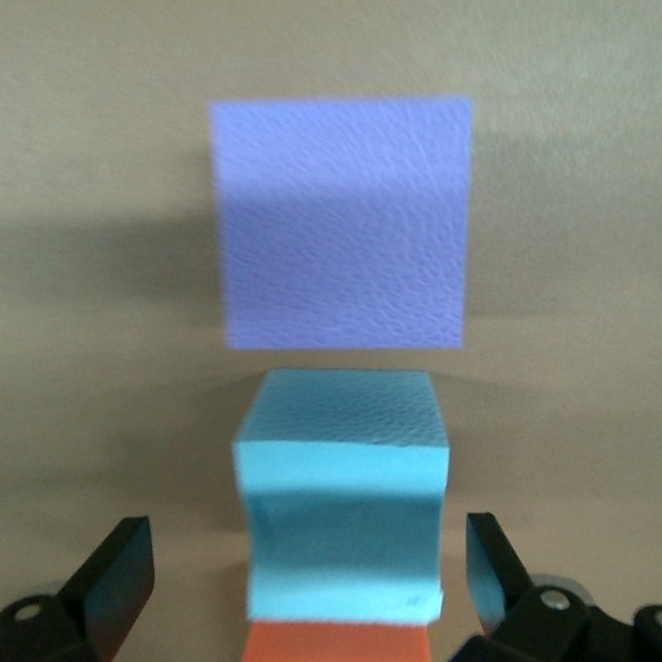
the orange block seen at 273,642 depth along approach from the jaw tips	0.016 m.
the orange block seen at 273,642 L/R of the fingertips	Left.
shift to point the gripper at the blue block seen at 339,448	Right by 0.009 m, then up by 0.030 m.
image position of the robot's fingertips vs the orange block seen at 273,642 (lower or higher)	Higher.
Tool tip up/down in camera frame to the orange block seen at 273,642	Down.
